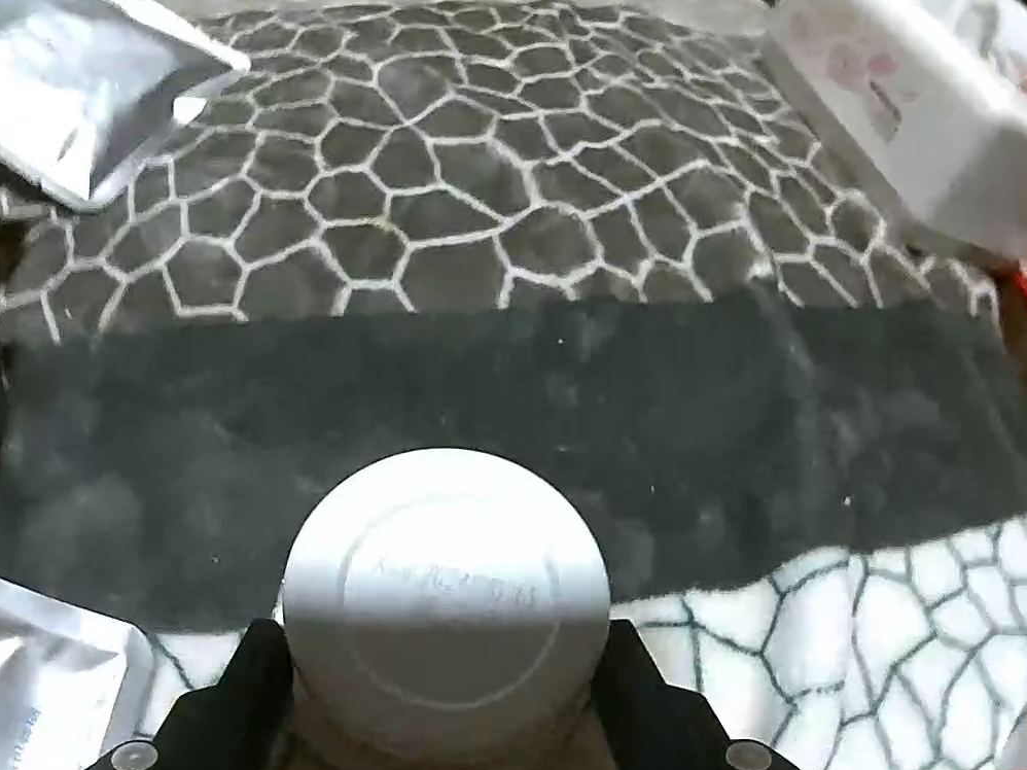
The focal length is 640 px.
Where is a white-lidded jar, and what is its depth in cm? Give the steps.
Position in the image: (445, 589)
Edge pixels: (287, 565), (589, 679)
Size in the image = √((589 − 287)² + (679 − 565)²) = 323 px
Physical size ≈ 5.6 cm
Distance from the camera = focal length × physical size ÷ size in the image = 640 × 5.6 ÷ 323 = 11.1 cm
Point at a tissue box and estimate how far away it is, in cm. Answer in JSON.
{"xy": [891, 119], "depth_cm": 19.3}
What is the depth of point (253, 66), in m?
0.252
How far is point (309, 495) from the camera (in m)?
0.159
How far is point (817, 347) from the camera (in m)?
0.189
